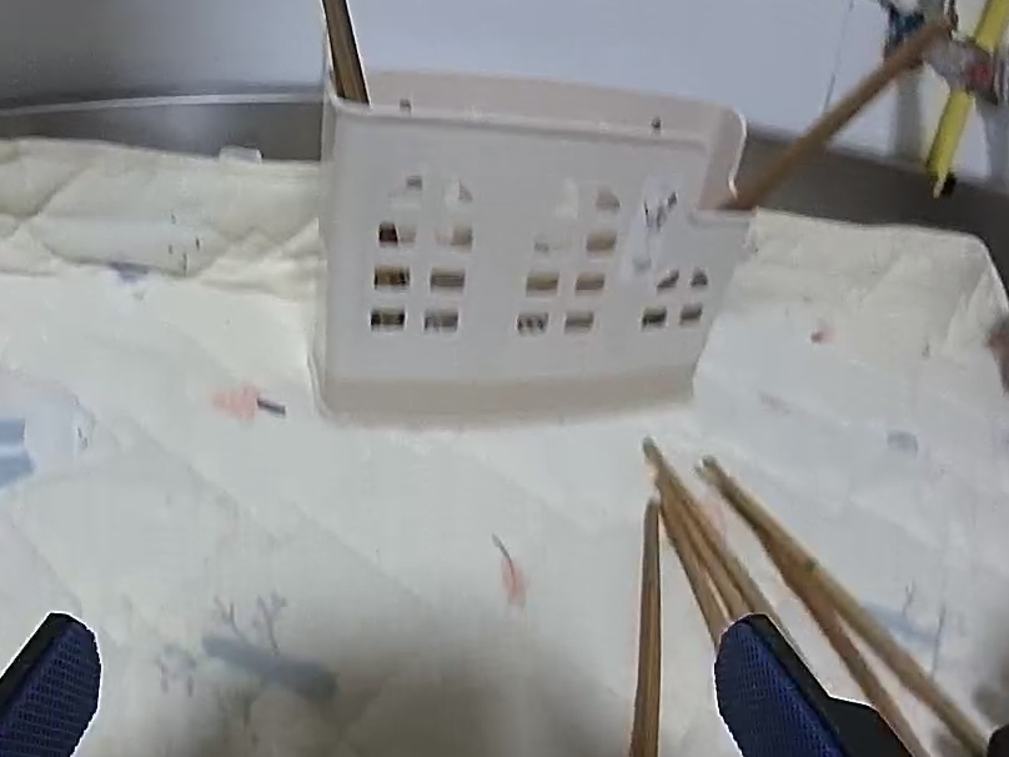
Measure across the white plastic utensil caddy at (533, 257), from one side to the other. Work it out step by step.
True span ≈ 15.2 cm
Opposite edges: (529, 414), (539, 82)
Span in the image = sqrt((539 - 529)^2 + (414 - 82)^2) = 332 px
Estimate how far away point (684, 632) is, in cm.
26.5
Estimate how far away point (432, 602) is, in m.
0.268
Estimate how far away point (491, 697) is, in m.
0.238
